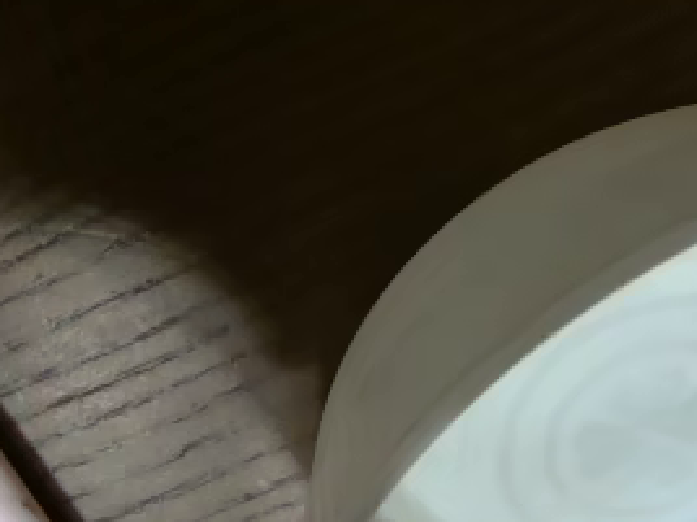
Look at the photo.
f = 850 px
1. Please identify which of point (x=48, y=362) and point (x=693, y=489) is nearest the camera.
point (x=48, y=362)
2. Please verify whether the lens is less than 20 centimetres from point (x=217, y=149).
yep
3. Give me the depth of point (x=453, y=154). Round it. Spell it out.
eleven centimetres
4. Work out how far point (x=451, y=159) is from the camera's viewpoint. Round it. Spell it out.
eleven centimetres
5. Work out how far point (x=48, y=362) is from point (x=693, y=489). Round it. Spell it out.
ten centimetres
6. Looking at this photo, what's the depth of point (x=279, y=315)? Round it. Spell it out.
eleven centimetres
